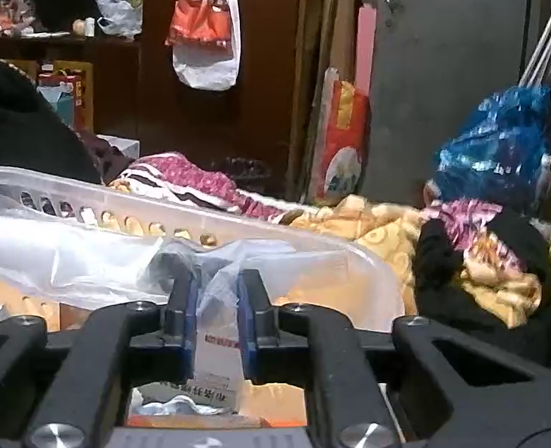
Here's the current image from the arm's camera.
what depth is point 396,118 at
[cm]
250.8 centimeters

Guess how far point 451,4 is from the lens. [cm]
224.7 centimeters

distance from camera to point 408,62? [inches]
94.4 inches

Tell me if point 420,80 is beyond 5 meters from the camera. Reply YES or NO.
NO

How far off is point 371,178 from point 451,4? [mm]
954 millimeters

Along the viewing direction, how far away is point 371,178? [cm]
264.0 centimeters

